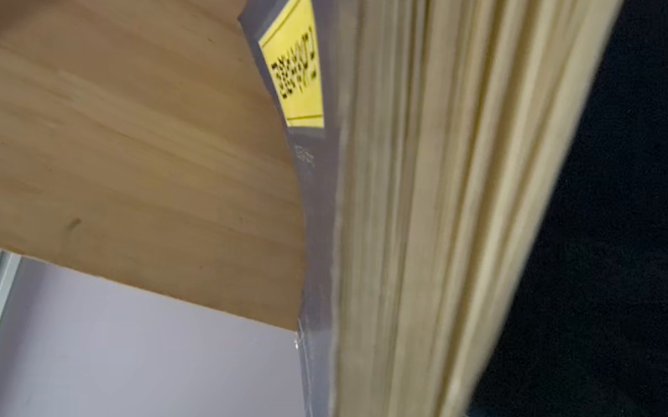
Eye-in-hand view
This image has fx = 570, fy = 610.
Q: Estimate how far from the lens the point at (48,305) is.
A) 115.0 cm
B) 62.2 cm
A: B
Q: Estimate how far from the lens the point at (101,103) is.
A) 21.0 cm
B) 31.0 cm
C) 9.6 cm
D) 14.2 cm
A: A
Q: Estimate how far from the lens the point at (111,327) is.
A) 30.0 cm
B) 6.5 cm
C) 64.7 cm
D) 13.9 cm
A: C
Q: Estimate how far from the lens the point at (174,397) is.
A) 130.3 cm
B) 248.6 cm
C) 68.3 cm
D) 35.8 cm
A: C
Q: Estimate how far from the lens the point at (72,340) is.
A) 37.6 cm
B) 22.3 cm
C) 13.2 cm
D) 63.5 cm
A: D
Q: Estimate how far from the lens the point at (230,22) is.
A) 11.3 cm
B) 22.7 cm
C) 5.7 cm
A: B
